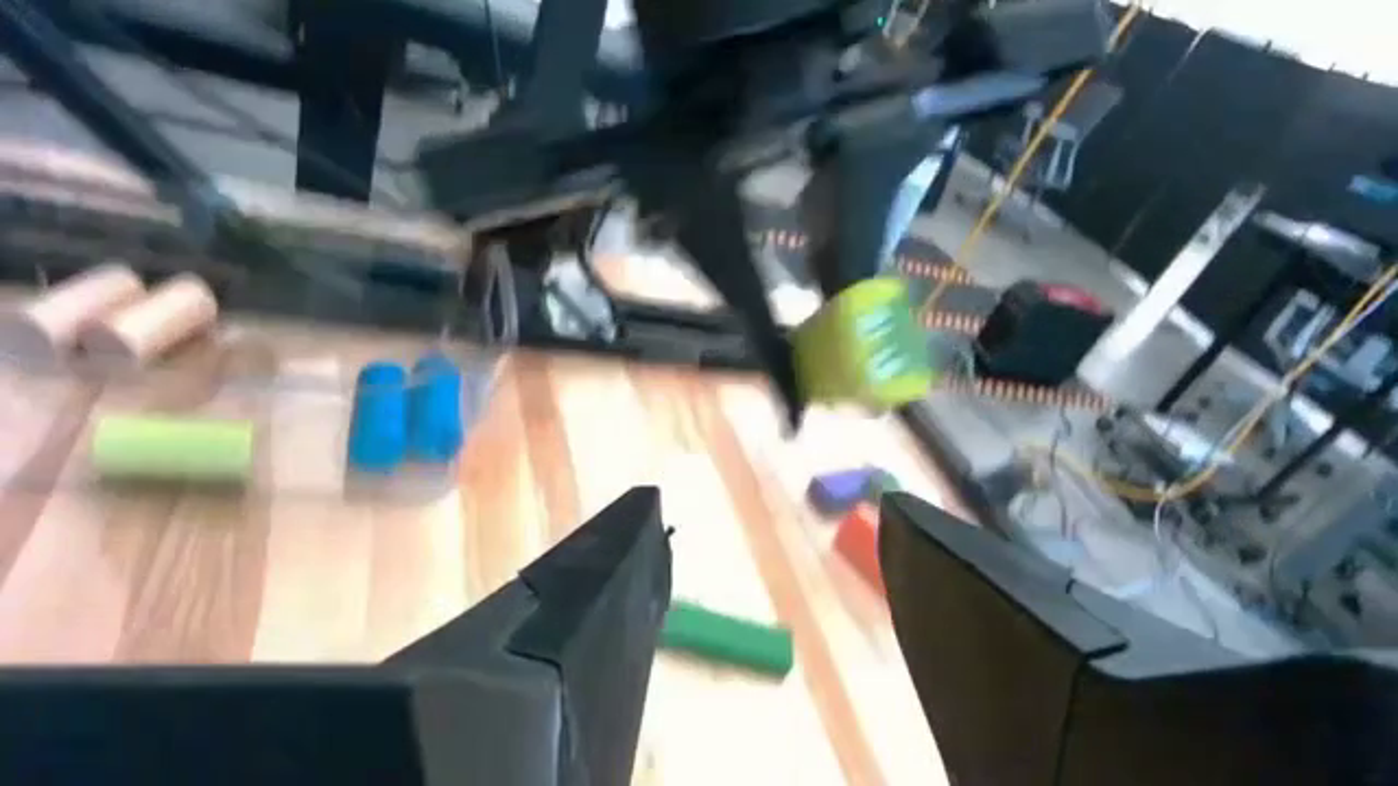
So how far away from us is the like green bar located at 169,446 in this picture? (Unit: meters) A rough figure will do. 0.32 meters.
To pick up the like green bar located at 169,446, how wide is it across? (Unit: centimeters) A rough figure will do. 3 centimeters.
